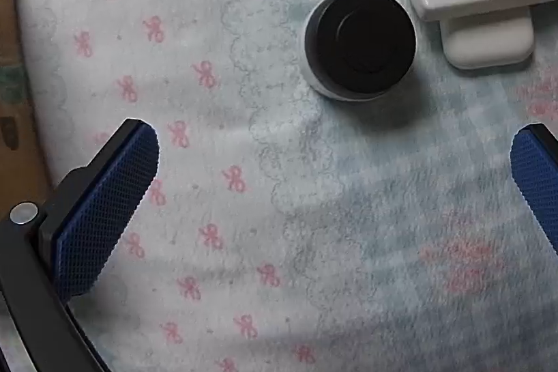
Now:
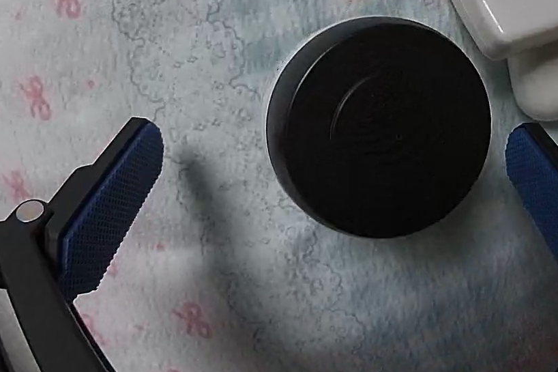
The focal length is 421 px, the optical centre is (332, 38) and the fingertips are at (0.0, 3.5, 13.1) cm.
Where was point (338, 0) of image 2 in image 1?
out of view
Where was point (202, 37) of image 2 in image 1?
out of view
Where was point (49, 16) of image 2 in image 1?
out of view
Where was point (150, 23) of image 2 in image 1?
out of view
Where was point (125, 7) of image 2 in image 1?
out of view
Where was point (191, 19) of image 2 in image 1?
out of view
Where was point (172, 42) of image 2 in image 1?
[249, 1]
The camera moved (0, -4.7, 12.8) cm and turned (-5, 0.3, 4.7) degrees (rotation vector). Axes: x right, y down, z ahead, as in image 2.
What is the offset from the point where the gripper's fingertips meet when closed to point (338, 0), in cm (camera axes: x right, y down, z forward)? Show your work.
Same point in image 1: out of view, so can't triangulate
Depth ≈ 16.8 cm
Right of the camera = (x - centre x) × depth / focal length = (338 - 332) × 16.8 / 421 = 0.2 cm
Down from the camera = (y - centre y) × depth / focal length = (0 - 38) × 16.8 / 421 = -1.5 cm
Offset = (right, down, depth) - fingertips = (0.2, -1.5, 16.8) - (0.0, 3.5, 13.1) = (0.2, -5.0, 3.7) cm
Is that point where the fingertips would close? no
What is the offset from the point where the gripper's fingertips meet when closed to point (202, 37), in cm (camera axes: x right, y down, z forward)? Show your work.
Same point in image 1: out of view, so can't triangulate
Depth ≈ 16.1 cm
Right of the camera ≈ -5.2 cm
Down from the camera ≈ 0.0 cm
Offset = (right, down, depth) - fingertips = (-5.2, 0.0, 16.1) - (0.0, 3.5, 13.1) = (-5.2, -3.5, 3.0) cm
Is that point where the fingertips would close? no
